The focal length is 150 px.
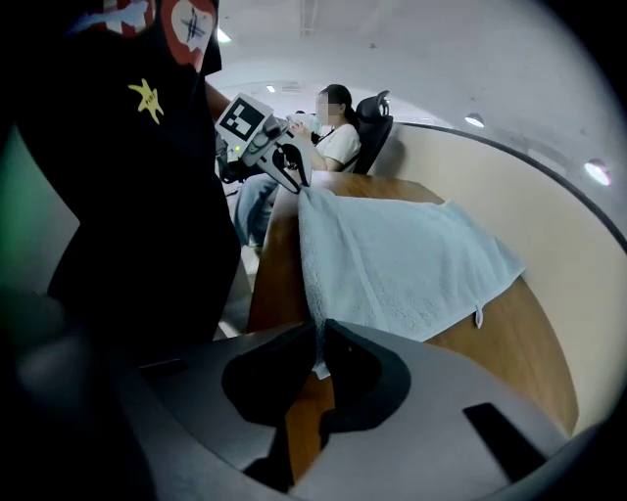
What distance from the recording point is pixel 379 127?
561 mm

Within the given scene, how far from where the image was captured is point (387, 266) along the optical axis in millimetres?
179

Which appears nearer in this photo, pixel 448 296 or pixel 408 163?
pixel 448 296

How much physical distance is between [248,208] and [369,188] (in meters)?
0.70

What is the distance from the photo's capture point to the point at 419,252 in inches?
7.80

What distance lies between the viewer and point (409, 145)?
1.955ft

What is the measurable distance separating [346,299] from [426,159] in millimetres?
720

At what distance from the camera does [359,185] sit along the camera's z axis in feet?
1.44

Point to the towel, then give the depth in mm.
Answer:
[392, 258], 190 mm

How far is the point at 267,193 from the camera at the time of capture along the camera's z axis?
2.572 ft

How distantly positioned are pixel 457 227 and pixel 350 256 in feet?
0.85

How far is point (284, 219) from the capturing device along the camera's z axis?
10.23 inches

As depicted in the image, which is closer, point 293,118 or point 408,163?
point 408,163

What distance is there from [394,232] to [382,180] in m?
0.38

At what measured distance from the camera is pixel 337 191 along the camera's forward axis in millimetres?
387

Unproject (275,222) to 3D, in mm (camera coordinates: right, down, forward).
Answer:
(-78, -46, 251)

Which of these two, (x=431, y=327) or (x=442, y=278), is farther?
(x=442, y=278)

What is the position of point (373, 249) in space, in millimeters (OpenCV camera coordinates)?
(75, 0, 201)

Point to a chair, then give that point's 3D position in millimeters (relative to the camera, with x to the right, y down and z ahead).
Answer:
(367, 127), at (264, -670, 662)
